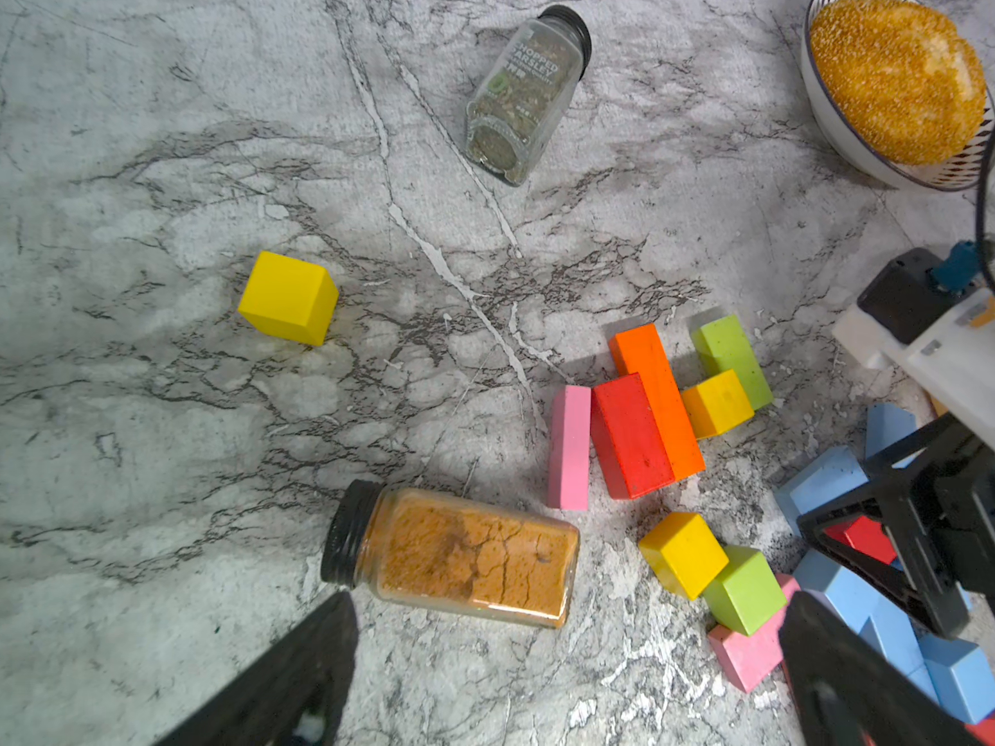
<question>To bring the spice jar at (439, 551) to the yellow cube at (288, 300), is the motion to the right or to the left in the image?</question>
<answer>left</answer>
<question>Image-space vertical direction needed to move the yellow cube at (288, 300) onto the spice jar: up or down?</question>
<answer>down</answer>
<question>Should the green bar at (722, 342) go left or right if it is to be horizontally centred in this photo?</question>
<answer>left</answer>
<question>Using the green bar as the baseline, is the spice jar farther from the camera or closer to it?</question>
<answer>closer</answer>
<question>Within the camera frame, is the green bar situated up or down from the spice jar?</question>
<answer>up</answer>
